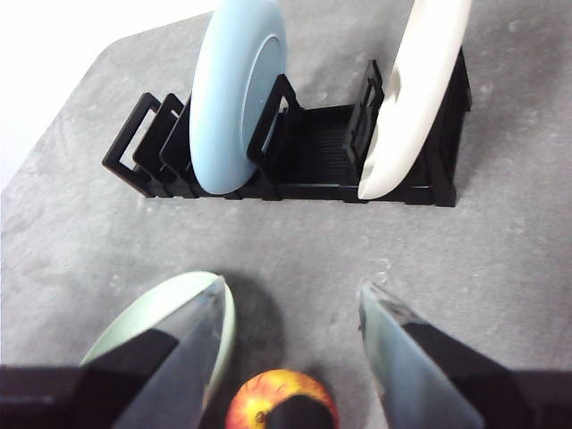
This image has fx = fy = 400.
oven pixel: not visible
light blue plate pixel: (x=237, y=99)
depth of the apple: 26.0 centimeters
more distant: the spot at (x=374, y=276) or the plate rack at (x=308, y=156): the plate rack at (x=308, y=156)
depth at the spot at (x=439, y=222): 34.2 centimeters
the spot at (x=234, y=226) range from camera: 45.1 centimeters
